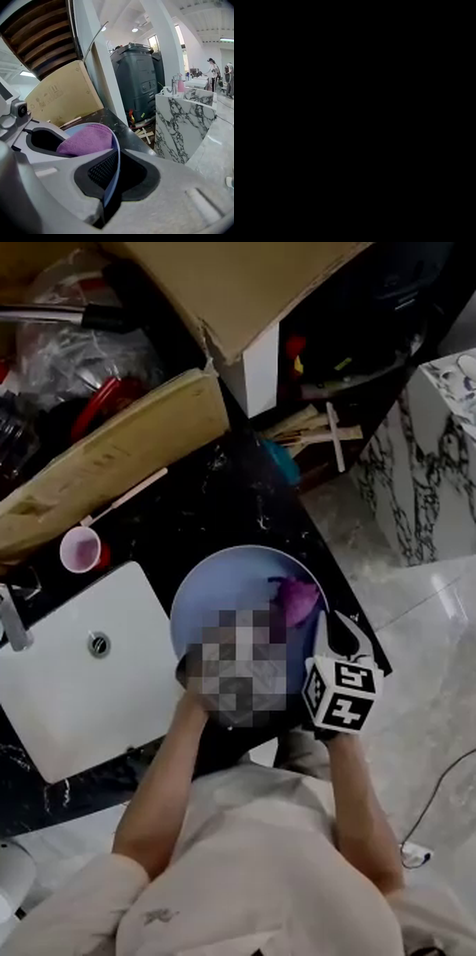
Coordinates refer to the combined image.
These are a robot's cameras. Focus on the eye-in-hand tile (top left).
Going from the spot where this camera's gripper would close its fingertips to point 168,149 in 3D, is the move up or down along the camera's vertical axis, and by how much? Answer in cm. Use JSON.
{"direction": "down", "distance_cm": 31.4}

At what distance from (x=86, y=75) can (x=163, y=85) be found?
3.648ft

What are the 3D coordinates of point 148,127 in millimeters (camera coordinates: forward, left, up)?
(895, -423, -149)

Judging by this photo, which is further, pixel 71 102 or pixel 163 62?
pixel 163 62

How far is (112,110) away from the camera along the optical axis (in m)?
0.783

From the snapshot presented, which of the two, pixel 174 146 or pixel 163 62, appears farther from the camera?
pixel 163 62

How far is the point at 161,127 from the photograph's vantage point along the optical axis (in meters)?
0.621

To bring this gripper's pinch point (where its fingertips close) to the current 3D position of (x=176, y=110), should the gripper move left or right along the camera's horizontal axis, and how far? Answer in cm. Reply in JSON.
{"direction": "right", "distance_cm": 43.3}

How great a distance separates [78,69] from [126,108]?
71.2 cm

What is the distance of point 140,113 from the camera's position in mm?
846

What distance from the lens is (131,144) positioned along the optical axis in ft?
0.495

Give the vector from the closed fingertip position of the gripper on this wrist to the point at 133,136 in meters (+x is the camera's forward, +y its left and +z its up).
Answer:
(0.060, -0.043, 0.001)

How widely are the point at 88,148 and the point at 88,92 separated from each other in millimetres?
324

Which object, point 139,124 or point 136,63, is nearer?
point 136,63

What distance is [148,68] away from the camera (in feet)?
2.279

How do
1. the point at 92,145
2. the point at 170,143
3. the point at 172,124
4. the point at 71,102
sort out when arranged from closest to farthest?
the point at 92,145 → the point at 71,102 → the point at 172,124 → the point at 170,143

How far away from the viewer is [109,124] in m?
0.245

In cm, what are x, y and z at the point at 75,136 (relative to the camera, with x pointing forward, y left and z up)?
(9.8, 6.4, -3.0)

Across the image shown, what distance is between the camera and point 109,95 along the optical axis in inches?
26.09

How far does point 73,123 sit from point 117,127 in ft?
0.927

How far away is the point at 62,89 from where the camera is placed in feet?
0.911

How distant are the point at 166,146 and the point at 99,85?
3.589 ft

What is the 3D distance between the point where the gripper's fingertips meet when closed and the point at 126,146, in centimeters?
5.1

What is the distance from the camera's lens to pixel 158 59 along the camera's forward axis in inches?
31.11

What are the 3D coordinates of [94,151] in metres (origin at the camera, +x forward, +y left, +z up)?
(0.098, 0.034, -0.053)

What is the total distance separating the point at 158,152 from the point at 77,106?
1076 mm

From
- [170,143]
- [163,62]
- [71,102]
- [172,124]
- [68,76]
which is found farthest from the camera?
[163,62]
